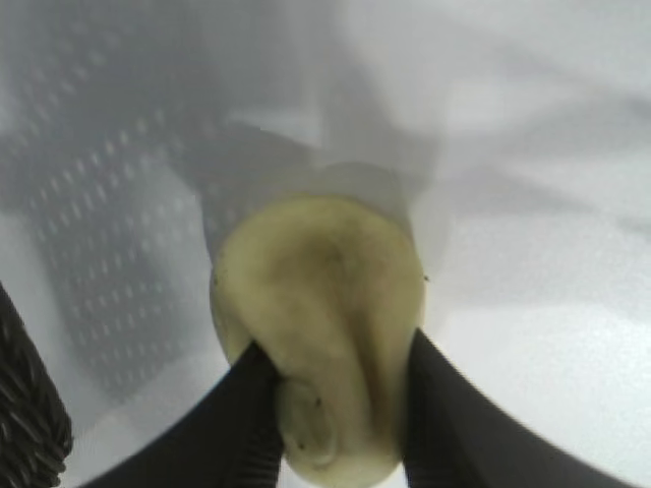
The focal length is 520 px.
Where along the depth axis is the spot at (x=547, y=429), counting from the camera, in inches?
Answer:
Approx. 5.4 inches
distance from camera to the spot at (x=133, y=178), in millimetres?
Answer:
Approx. 135 millimetres
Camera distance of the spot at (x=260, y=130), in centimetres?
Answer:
Approx. 12.1 centimetres
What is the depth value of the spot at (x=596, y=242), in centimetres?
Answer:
Approx. 11.3 centimetres
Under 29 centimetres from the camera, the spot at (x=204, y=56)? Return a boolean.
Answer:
True
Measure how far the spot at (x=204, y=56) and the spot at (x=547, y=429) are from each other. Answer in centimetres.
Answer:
Approx. 12.5 centimetres
